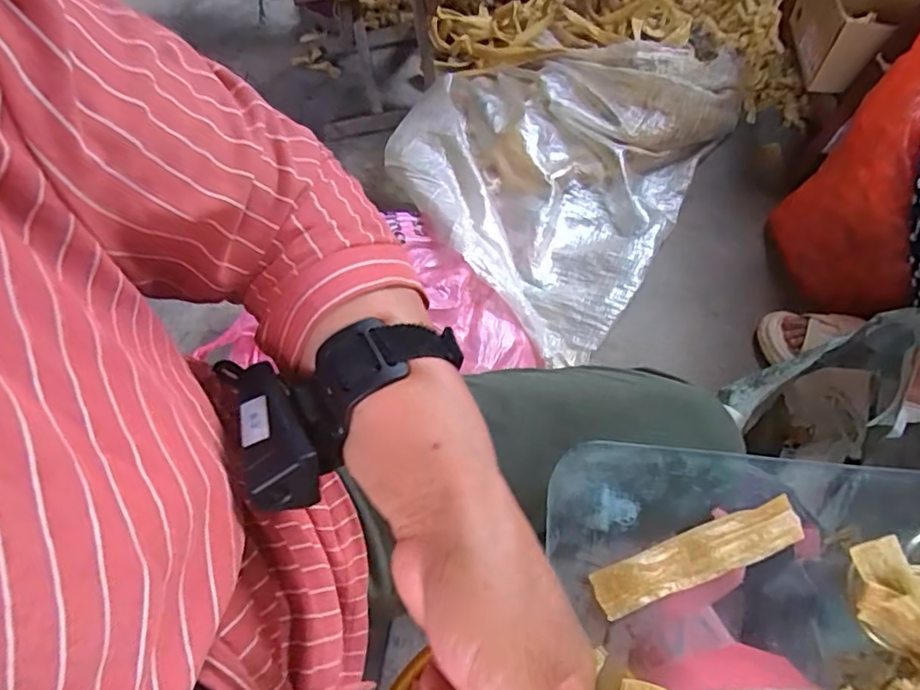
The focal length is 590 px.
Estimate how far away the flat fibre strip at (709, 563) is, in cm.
33.4
